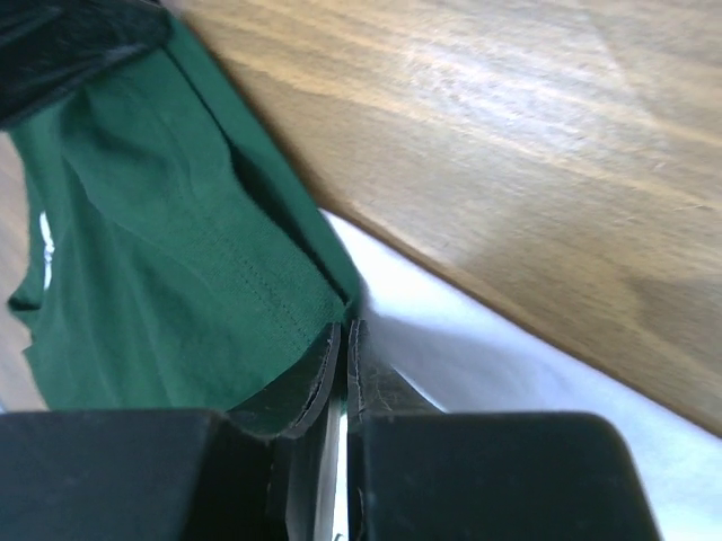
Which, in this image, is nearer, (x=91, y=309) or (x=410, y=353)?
(x=410, y=353)

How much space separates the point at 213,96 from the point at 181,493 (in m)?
0.172

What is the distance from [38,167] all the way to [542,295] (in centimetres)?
29.7

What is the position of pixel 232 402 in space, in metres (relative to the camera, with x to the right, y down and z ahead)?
(-0.056, 0.055, 0.190)

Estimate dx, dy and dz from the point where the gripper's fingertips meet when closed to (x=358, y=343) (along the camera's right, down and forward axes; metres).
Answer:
(0.004, -0.001, -0.031)

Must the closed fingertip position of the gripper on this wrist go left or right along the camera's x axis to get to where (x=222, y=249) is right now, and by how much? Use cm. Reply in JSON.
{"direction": "left", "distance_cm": 5.0}

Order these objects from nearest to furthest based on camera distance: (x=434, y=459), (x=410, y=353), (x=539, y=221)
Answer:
(x=434, y=459)
(x=539, y=221)
(x=410, y=353)

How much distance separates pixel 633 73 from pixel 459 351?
8.5cm

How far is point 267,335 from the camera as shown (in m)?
0.173

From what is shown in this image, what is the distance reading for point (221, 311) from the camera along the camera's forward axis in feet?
0.615

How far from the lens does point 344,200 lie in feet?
0.508

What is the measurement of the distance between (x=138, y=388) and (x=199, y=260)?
0.102 metres

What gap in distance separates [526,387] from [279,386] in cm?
7.5

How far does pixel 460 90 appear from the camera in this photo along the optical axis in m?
0.122

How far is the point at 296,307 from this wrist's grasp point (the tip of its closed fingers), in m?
0.026

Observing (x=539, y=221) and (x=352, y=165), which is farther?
(x=352, y=165)

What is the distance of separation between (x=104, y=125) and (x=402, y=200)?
0.150 metres

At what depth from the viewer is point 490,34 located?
114 millimetres

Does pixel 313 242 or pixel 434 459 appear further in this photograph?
pixel 313 242

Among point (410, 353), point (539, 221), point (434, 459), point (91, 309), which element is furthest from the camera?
point (91, 309)

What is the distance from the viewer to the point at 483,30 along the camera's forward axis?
0.115 metres

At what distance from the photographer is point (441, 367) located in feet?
0.470

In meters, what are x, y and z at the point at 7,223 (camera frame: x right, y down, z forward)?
(-0.292, -0.041, 0.361)

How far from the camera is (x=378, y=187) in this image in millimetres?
146

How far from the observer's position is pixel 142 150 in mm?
192

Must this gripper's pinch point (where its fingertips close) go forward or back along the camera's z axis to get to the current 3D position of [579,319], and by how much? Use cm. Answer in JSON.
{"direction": "back", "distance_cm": 3.0}

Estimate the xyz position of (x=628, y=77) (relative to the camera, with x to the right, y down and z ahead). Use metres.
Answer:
(0.060, -0.044, 0.099)
